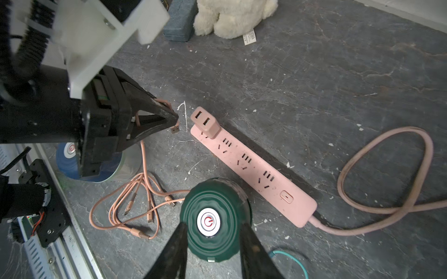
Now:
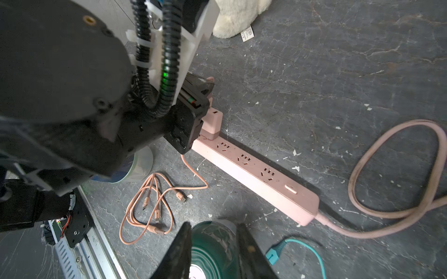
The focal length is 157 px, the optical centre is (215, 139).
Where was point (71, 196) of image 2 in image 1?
[46, 191]
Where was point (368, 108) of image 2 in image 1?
[360, 128]
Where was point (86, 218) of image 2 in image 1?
[63, 216]
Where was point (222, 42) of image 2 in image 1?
[223, 42]
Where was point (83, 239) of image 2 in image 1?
[58, 239]
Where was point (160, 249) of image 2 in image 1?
[144, 254]
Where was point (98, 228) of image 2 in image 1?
[76, 228]
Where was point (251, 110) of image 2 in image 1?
[248, 117]
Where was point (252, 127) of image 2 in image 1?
[247, 135]
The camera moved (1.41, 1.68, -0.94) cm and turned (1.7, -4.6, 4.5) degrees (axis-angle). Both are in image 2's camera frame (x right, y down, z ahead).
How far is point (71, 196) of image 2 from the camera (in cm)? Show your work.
Match in image 1: (46, 191)
Lens distortion: small
Without the rotation = (46, 191) rotated by (-1.7, 4.6, -4.5) degrees = (74, 204)
Shift in y = 204 - 196 = 8 px, too small to triangulate
Depth by eye ≈ 38.9 cm
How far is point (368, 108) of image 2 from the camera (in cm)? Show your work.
Match in image 1: (360, 128)
Lens distortion: small
Without the rotation = (360, 128) rotated by (-1.7, 4.6, -4.5) degrees = (384, 119)
Shift in x = 384 - 368 = 16 px
Pixels from centre = 384 - 215 = 169 px
Depth = (focal length · move right - pixels from centre · move ahead) / shift = (157 · 1.41 - 169 · (-0.94)) / 16 = (221.37 - (-158.86)) / 16 = 380.23 / 16 = 23.8 cm
